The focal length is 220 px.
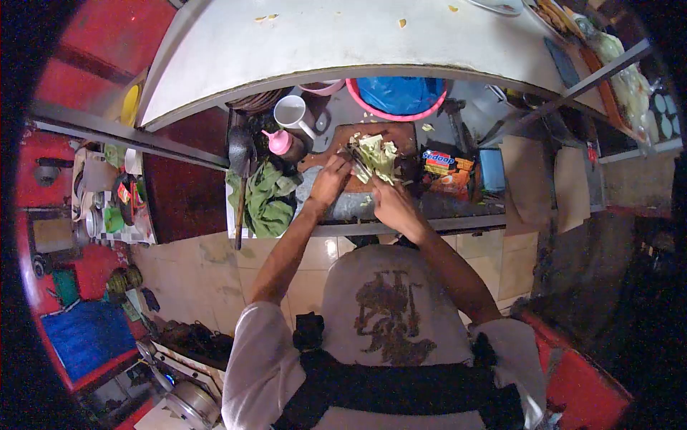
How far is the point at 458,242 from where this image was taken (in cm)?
138.3

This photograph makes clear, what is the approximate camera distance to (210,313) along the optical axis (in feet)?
4.872

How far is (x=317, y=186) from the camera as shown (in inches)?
18.80

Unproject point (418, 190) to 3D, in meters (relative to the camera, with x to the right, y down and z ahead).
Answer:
(0.161, -0.043, 0.525)

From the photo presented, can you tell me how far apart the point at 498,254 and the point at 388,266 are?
53.40 inches

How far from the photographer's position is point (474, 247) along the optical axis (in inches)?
54.70

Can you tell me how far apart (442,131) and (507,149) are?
8.22 inches

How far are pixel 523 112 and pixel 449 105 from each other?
0.826ft

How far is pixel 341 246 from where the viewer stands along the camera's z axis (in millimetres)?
1344

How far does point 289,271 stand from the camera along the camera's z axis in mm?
425

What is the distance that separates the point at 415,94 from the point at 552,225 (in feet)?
2.084

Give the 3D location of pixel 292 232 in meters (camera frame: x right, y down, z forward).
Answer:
(-0.127, 0.052, 0.449)

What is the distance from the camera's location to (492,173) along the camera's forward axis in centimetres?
51.0

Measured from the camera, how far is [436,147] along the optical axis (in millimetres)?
522

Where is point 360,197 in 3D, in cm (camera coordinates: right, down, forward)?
(1.8, -2.5, 54.1)

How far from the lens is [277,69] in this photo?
216 mm
